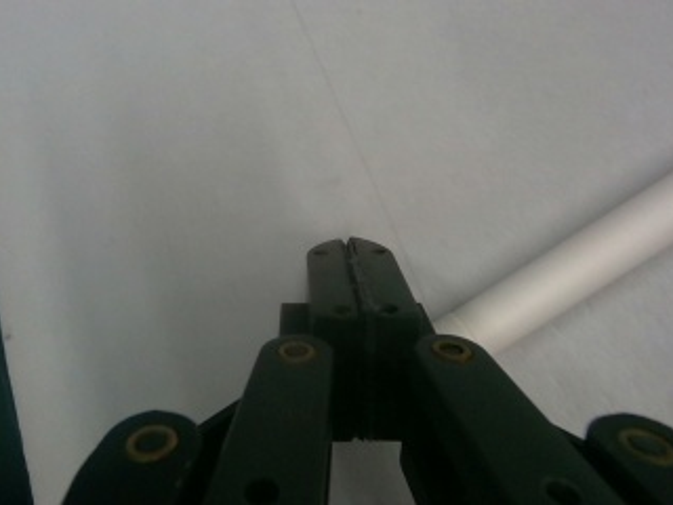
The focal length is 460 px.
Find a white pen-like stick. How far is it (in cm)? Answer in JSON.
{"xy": [596, 253], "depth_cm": 10.7}
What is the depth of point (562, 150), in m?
0.113
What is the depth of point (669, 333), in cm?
10.2
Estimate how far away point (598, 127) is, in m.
0.113
